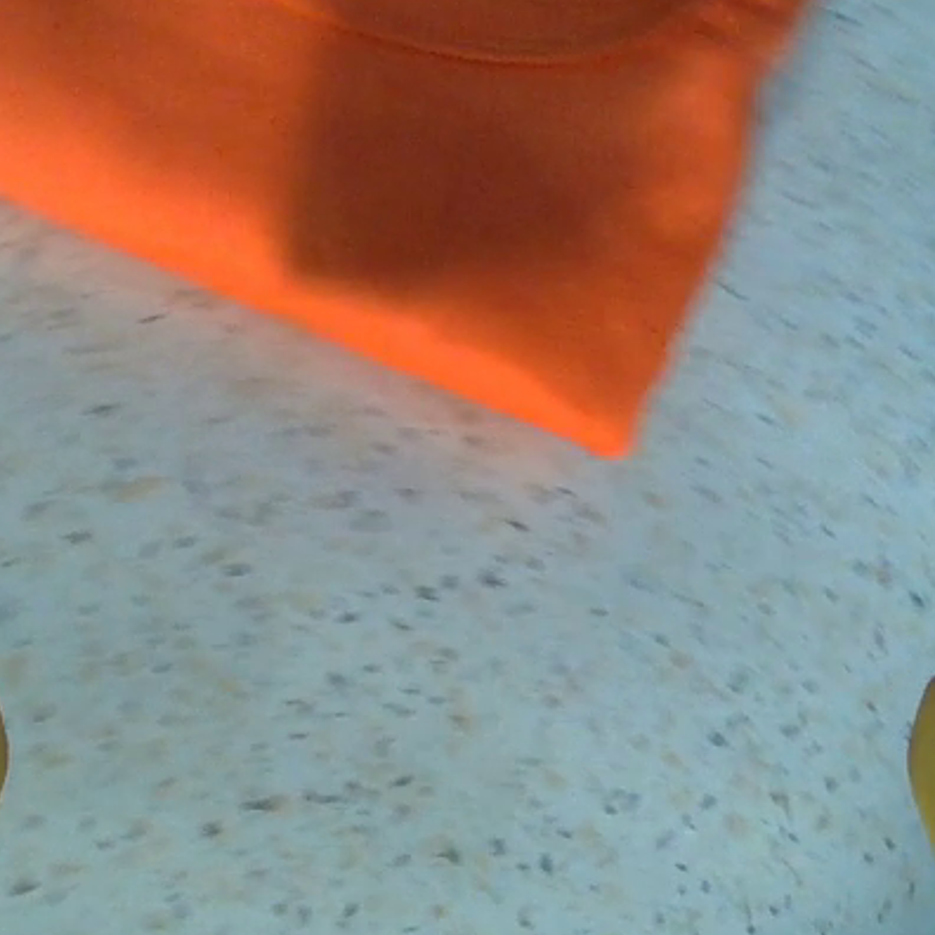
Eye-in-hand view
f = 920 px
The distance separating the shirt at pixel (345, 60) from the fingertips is 111 mm.
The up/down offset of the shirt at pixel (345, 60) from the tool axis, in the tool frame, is 52 mm up.
